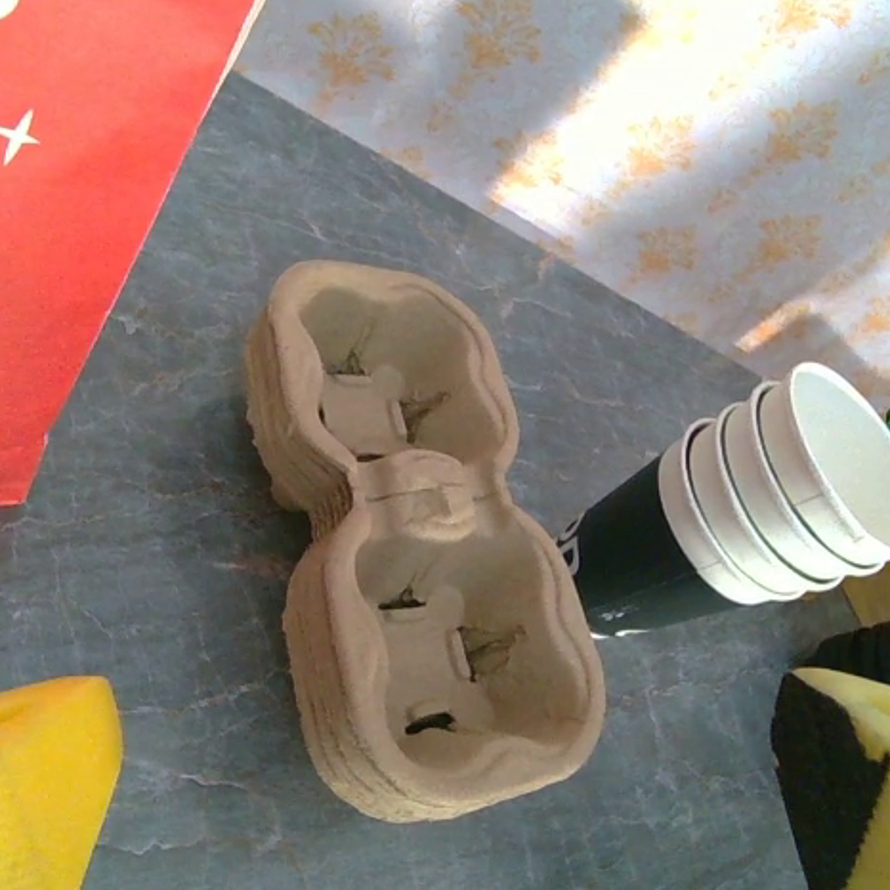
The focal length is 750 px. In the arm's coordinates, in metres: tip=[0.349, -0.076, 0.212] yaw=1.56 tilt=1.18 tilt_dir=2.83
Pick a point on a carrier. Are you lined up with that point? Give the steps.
Carrier: pixel (403, 547)
Where the gripper would land, going straight down: (66, 864)
Gap right in the image ~ 0.074 m
Gap up in the image ~ 0.101 m
Image right, in the arm's axes = (cos(yaw), sin(yaw)) = (cos(1.56), sin(1.56)) = (0.011, 1.000)
Image up, in the arm's axes = (-sin(yaw), cos(yaw)) = (-1.000, 0.011)
Move = gap right * image right + gap up * image up = 0.074 * (0.011, 1.000) + 0.101 * (-1.000, 0.011) = (-0.100, 0.075) m
Target = tip + move = (0.349, -0.076) + (-0.100, 0.075) = (0.249, -0.001) m
Length of the move = sqrt((-0.100)**2 + 0.075**2) = 0.125 m
Lined up (within 0.02 m)? 0.125 >= 0.02, so no
